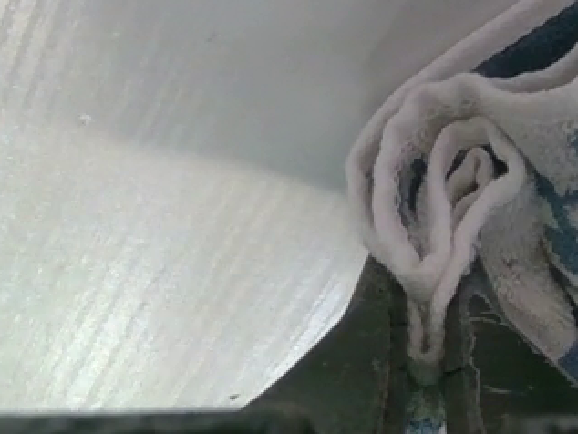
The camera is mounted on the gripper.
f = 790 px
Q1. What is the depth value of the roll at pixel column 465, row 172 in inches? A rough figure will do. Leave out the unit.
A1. 5

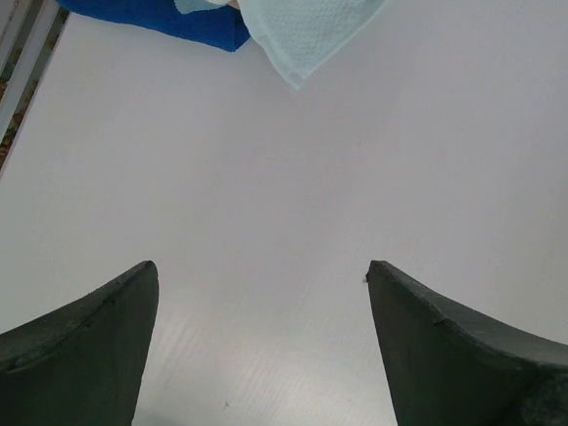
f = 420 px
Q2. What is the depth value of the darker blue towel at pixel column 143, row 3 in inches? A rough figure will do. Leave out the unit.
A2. 11

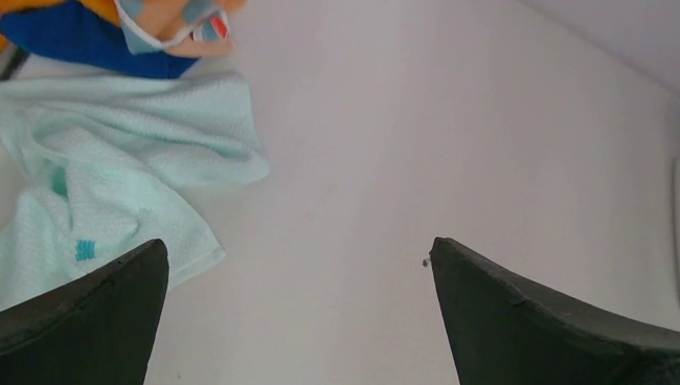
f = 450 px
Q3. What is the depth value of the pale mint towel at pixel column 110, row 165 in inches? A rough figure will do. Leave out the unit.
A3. 14

